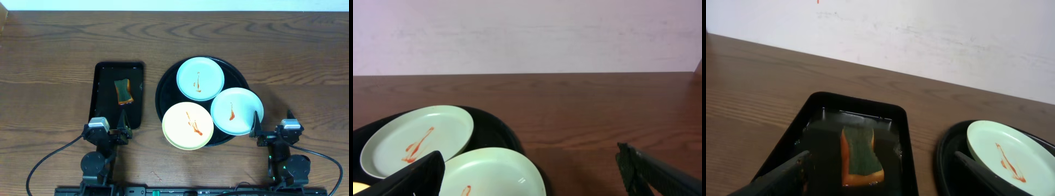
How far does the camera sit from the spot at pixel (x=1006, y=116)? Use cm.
50.8

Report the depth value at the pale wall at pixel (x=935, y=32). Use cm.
52.4

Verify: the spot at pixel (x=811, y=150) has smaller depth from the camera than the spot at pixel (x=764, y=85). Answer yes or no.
Yes.

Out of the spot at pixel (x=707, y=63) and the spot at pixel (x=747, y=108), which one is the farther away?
spot at pixel (x=707, y=63)

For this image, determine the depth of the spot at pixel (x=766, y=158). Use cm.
25.3

